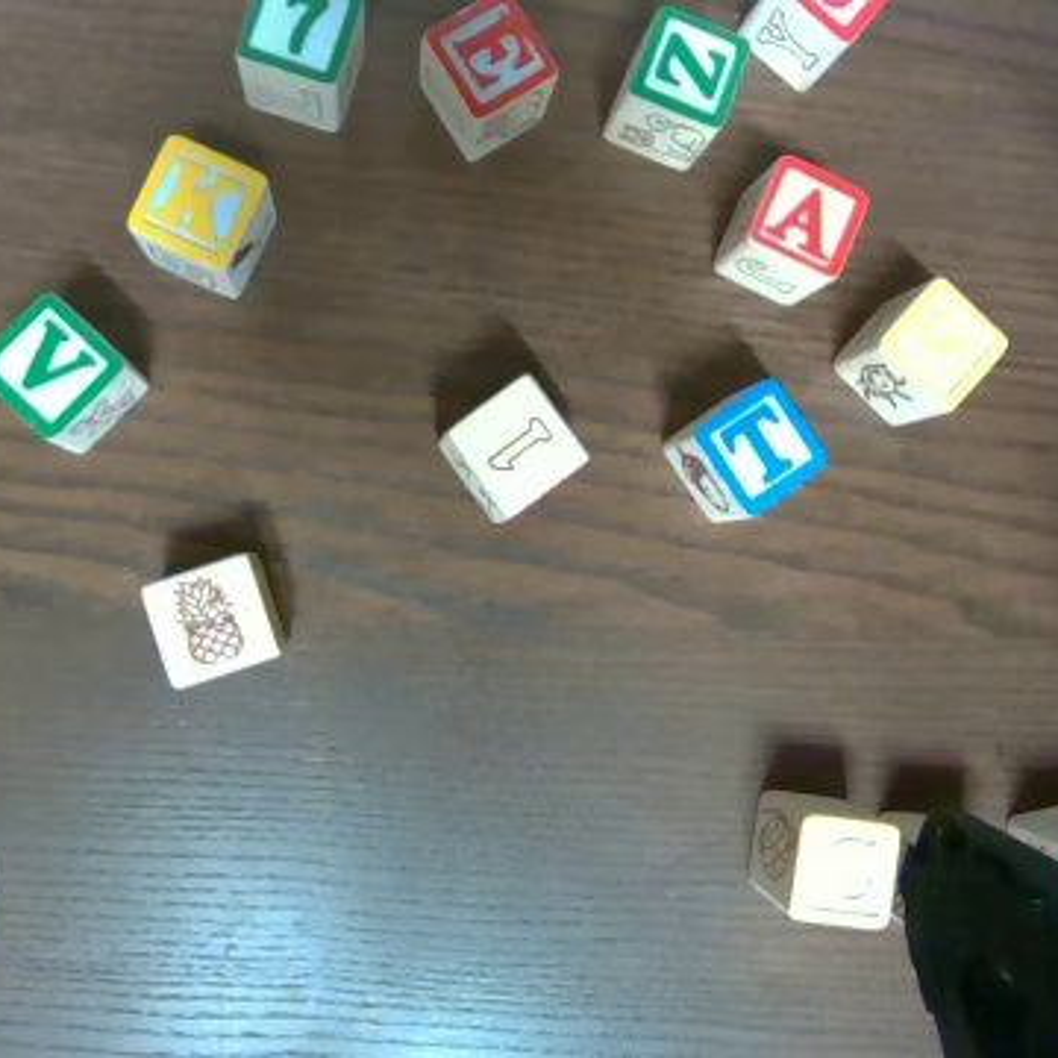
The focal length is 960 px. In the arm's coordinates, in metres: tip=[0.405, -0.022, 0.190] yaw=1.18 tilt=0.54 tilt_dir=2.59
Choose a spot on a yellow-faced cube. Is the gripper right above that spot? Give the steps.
Yellow-faced cube: pixel (921, 354)
Where the gripper would land: (367, 687)
Error right in the image ≈ 0.160 m
Error up in the image ≈ 0.100 m
Image right, in the arm's axes = (cos(yaw), sin(yaw)) = (cos(1.18), sin(1.18)) = (0.381, 0.925)
Image up, in the arm's axes = (-sin(yaw), cos(yaw)) = (-0.925, 0.381)
Move = error right × image right + error up × image up = 0.160 × (0.381, 0.925) + 0.100 × (-0.925, 0.381) = (-0.032, 0.186) m
New position = tip + move = (0.405, -0.022) + (-0.032, 0.186) = (0.373, 0.164) m
Distance to move = √((-0.032)² + 0.186²) = 0.189 m
Lined up (within 0.02 m)? 0.189 ≥ 0.02, so no
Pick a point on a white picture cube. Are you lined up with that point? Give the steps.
White picture cube: pixel (509, 445)
Where the gripper would land: (367, 687)
Error right in the image ≈ 0.037 m
Error up in the image ≈ 0.070 m
Image right, in the arm's axes = (cos(yaw), sin(yaw)) = (cos(1.18), sin(1.18)) = (0.381, 0.925)
Image up, in the arm's axes = (-sin(yaw), cos(yaw)) = (-0.925, 0.381)
Move = error right × image right + error up × image up = 0.037 × (0.381, 0.925) + 0.070 × (-0.925, 0.381) = (-0.051, 0.061) m
New position = tip + move = (0.405, -0.022) + (-0.051, 0.061) = (0.354, 0.039) m
Distance to move = √((-0.051)² + 0.061²) = 0.080 m
Lined up (within 0.02 m)? 0.080 ≥ 0.02, so no
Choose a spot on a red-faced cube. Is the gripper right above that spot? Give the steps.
Red-faced cube: pixel (786, 251)
Where the gripper would land: (367, 687)
Error right in the image ≈ 0.118 m
Error up in the image ≈ 0.129 m
Image right, in the arm's axes = (cos(yaw), sin(yaw)) = (cos(1.18), sin(1.18)) = (0.381, 0.925)
Image up, in the arm's axes = (-sin(yaw), cos(yaw)) = (-0.925, 0.381)
Move = error right × image right + error up × image up = 0.118 × (0.381, 0.925) + 0.129 × (-0.925, 0.381) = (-0.074, 0.158) m
New position = tip + move = (0.405, -0.022) + (-0.074, 0.158) = (0.331, 0.136) m
Distance to move = √((-0.074)² + 0.158²) = 0.174 m
Lined up (within 0.02 m)? 0.174 ≥ 0.02, so no
